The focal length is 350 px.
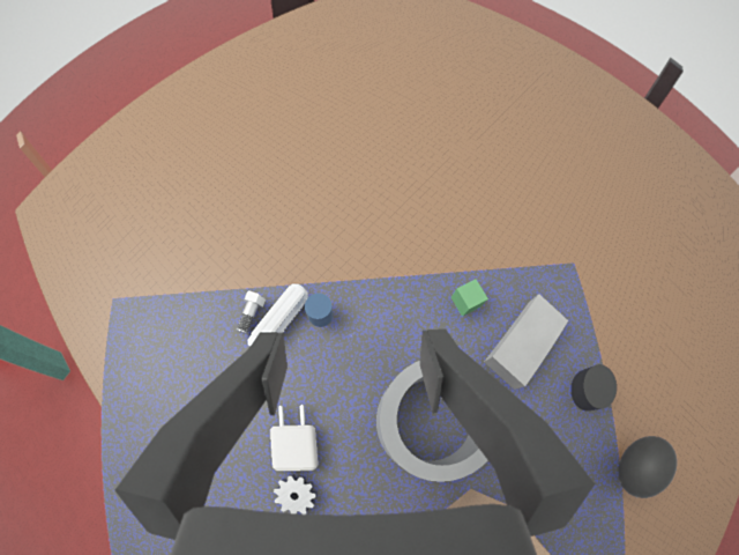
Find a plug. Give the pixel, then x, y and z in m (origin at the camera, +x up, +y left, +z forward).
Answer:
[293,445], at (-0.141, 0.063, 0.268)

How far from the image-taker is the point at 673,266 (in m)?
0.383

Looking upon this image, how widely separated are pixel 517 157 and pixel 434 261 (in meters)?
0.216

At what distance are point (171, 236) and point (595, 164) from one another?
0.604 m

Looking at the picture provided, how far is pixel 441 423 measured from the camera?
299mm

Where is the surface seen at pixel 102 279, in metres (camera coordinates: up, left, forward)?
(-0.002, 0.324, 0.342)

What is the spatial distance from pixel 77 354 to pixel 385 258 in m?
0.374

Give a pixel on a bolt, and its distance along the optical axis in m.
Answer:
(249,310), 0.321 m

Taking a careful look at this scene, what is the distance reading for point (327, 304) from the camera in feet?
1.035

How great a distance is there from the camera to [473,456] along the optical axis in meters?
0.244

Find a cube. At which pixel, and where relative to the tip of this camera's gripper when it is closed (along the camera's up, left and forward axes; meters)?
(469,297), offset (0.015, -0.103, 0.163)

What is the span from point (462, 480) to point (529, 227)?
0.292 meters

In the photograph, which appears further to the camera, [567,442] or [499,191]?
[499,191]

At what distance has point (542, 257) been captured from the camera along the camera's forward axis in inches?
14.81

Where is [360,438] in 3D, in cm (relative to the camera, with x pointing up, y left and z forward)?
(-14.3, 0.8, 29.1)

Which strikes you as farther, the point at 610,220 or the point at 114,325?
the point at 610,220

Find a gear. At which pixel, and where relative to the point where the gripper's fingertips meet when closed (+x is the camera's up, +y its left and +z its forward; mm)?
(291, 498), offset (-152, 58, 88)

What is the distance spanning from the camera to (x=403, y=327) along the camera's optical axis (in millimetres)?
336

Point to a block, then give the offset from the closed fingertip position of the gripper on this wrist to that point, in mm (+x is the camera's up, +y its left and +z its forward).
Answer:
[527, 342], offset (-28, -157, 144)

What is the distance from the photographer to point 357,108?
467mm

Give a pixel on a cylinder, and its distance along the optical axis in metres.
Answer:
[319,310], 0.313 metres

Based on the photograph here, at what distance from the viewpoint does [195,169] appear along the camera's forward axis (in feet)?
1.352

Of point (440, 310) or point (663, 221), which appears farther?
point (663, 221)
